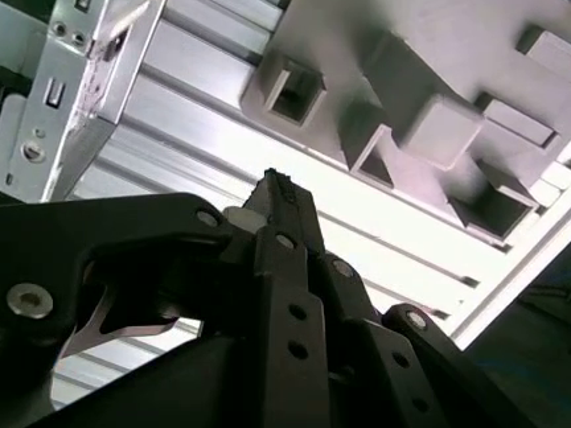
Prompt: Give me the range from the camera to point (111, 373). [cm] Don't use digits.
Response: forty-nine centimetres

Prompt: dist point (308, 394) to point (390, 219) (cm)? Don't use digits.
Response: thirty-five centimetres

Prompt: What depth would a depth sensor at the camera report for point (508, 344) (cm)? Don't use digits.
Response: one hundred fifty-eight centimetres

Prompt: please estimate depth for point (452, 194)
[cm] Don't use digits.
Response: forty centimetres

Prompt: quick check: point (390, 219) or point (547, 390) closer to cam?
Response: point (390, 219)

